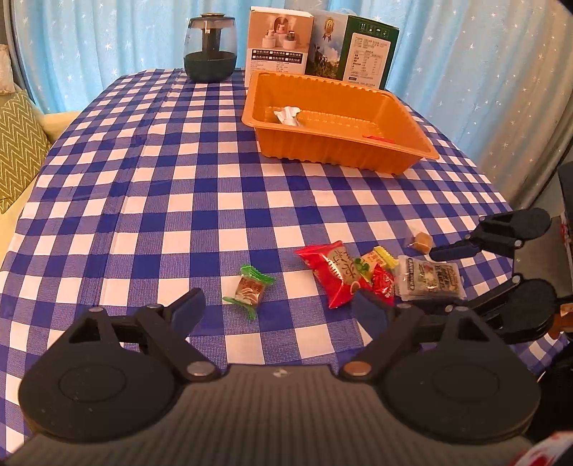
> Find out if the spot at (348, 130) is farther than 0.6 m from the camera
No.
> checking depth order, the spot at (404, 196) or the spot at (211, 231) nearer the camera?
spot at (211, 231)
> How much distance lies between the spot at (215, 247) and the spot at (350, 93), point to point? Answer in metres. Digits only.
0.381
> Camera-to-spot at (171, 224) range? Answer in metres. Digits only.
0.262
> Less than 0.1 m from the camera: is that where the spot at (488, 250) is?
No.
